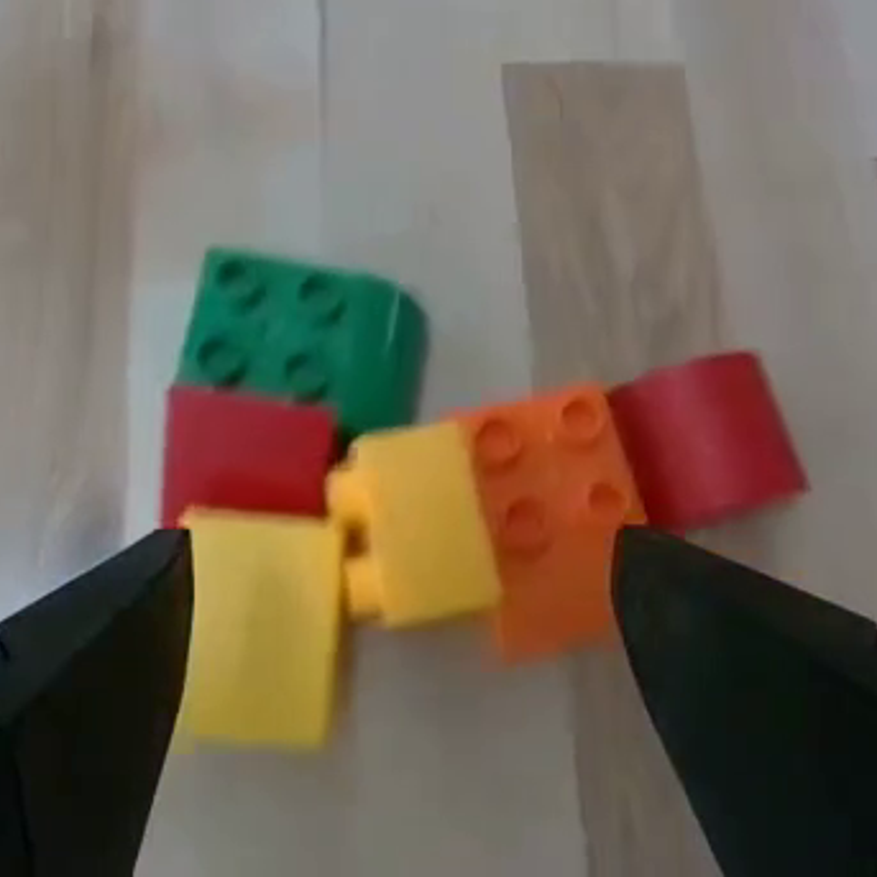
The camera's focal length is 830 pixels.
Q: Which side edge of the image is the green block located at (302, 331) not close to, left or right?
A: Right.
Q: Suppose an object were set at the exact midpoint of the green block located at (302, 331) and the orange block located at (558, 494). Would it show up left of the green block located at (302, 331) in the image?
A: No.
